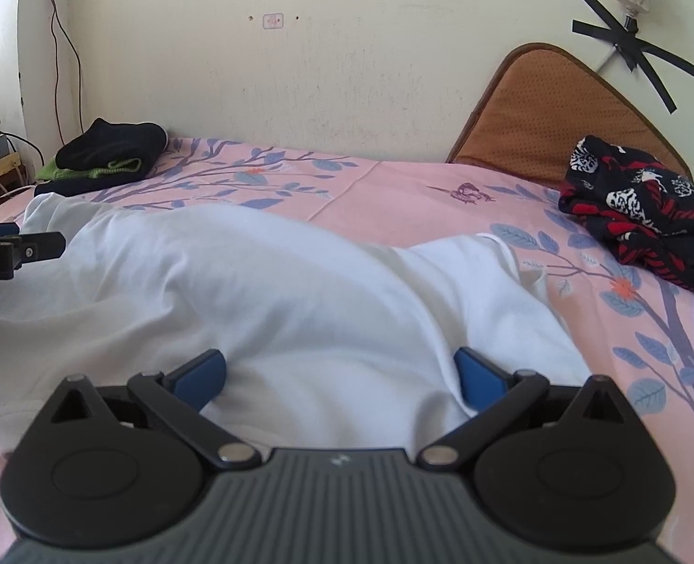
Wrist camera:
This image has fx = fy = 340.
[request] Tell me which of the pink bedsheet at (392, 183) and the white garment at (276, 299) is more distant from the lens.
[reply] the pink bedsheet
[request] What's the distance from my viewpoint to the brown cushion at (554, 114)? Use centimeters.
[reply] 34.3 cm
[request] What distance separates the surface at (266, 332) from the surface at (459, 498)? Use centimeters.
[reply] 12.3 cm
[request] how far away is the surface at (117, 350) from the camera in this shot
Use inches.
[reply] 5.0 in
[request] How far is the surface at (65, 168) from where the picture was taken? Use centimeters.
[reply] 37.0 cm
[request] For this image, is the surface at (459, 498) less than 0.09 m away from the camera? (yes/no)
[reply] yes
